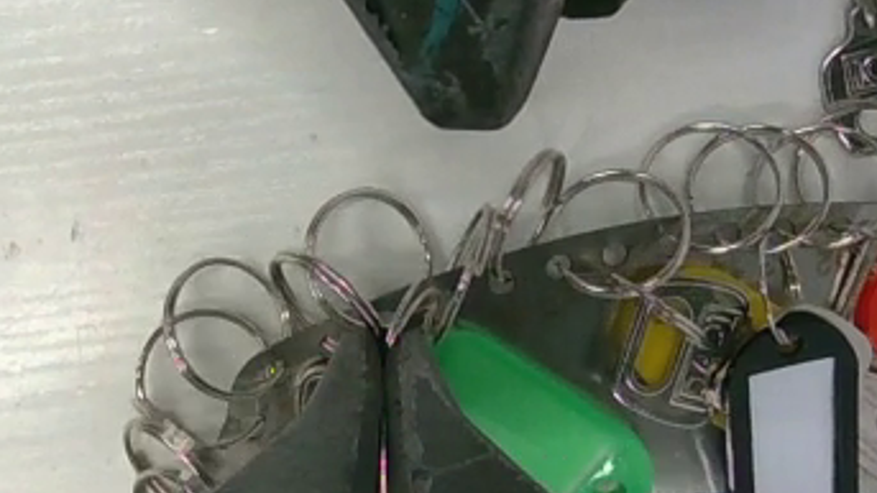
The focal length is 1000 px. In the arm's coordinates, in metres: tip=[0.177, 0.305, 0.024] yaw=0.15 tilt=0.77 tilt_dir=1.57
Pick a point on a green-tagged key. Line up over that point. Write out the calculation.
Green-tagged key: pixel (561, 438)
Spot straight below the gripper: (373, 328)
Gap right in the picture ≈ 0.030 m
Gap up in the picture ≈ -0.018 m
Picture right, in the arm's axes = (cos(yaw), sin(yaw)) = (cos(0.15), sin(0.15)) = (0.989, 0.149)
Picture up, in the arm's axes = (-sin(yaw), cos(yaw)) = (-0.149, 0.989)
Move = gap right · picture right + gap up · picture up = 0.030 · (0.989, 0.149) + (-0.018) · (-0.149, 0.989) = (0.032, -0.013) m
New position = tip + move = (0.177, 0.305) + (0.032, -0.013) = (0.209, 0.292) m
Length of the move = √(0.032² + (-0.013)²) = 0.035 m
Already lined up (within 0.02 m)? 0.035 ≥ 0.02, so no
